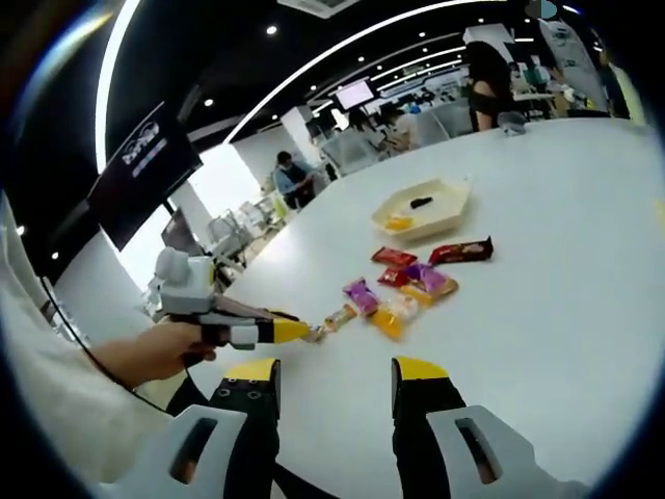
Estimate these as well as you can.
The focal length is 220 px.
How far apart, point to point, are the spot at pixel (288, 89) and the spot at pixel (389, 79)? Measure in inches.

Approximately 100.0 in

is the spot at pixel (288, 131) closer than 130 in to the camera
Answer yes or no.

No

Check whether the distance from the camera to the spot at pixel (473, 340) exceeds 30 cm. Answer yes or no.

No

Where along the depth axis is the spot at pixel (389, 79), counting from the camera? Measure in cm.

Approximately 412.5 cm

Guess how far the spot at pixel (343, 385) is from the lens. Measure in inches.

Approximately 8.3 in

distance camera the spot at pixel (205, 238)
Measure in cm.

Approximately 379.6 cm

